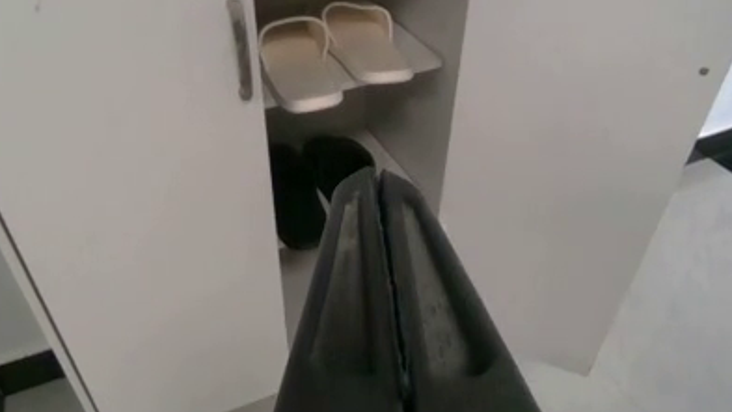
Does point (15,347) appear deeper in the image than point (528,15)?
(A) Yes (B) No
A
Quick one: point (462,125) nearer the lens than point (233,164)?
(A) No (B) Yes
A
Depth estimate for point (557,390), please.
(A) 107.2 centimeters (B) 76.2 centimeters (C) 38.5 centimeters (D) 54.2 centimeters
A
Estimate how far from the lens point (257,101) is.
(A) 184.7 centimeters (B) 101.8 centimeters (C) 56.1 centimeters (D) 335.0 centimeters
C
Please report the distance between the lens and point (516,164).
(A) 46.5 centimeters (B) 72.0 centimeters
B
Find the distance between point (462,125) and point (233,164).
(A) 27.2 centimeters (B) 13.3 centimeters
A
